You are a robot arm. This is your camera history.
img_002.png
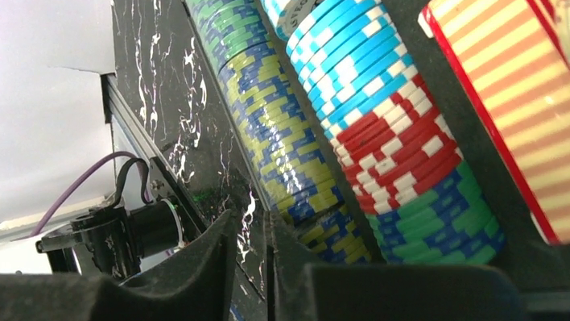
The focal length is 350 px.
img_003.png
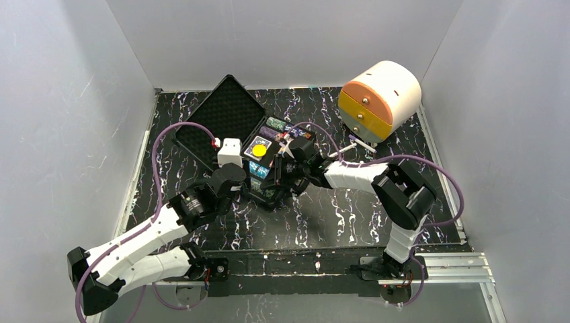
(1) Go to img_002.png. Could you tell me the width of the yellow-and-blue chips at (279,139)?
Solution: 1.2 inches
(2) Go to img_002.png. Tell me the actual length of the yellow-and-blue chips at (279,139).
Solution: 3.0 inches
